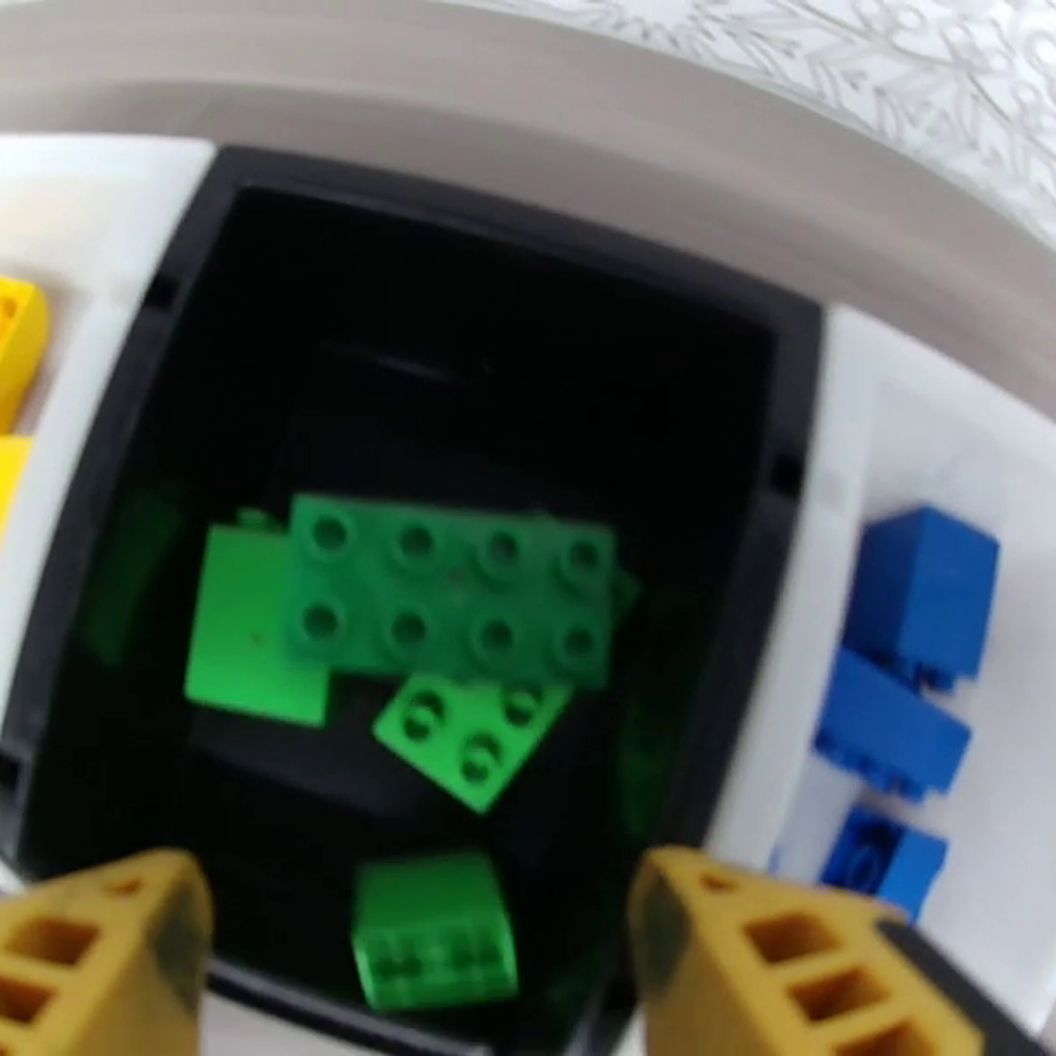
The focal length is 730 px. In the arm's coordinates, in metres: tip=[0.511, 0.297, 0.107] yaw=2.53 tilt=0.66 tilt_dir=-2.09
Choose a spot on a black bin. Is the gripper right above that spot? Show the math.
Black bin: at (487, 211)
Where the gripper would land: (460, 804)
Error right in the image ≈ 0.009 m
Error up in the image ≈ 0.108 m
Image right, in the arm's axes = (cos(yaw), sin(yaw)) = (cos(2.53), sin(2.53)) = (-0.819, 0.574)
Image up, in the arm's axes = (-sin(yaw), cos(yaw)) = (-0.574, -0.819)
Move = error right · image right + error up · image up = 0.009 · (-0.819, 0.574) + 0.108 · (-0.574, -0.819) = (-0.069, -0.083) m
Target = tip + move = (0.511, 0.297) + (-0.069, -0.083) = (0.442, 0.214) m
Length of the move = √((-0.069)² + (-0.083)²) = 0.108 m
Lined up (within 0.02 m)? 0.108 ≥ 0.02, so no
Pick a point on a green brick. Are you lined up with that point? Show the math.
Green brick: at (431, 930)
Where the gripper would land: (460, 804)
Error right in the image ≈ -0.005 m
Error up in the image ≈ -0.023 m
Image right, in the arm's axes = (cos(yaw), sin(yaw)) = (cos(2.53), sin(2.53)) = (-0.819, 0.574)
Image up, in the arm's axes = (-sin(yaw), cos(yaw)) = (-0.574, -0.819)
Move = error right · image right + error up · image up = -0.005 · (-0.819, 0.574) + (-0.023) · (-0.574, -0.819) = (0.017, 0.016) m
Target = tip + move = (0.511, 0.297) + (0.017, 0.016) = (0.528, 0.313) m
Length of the move = √(0.017² + 0.016²) = 0.023 m
Lined up (within 0.02 m)? 0.023 ≥ 0.02, so no
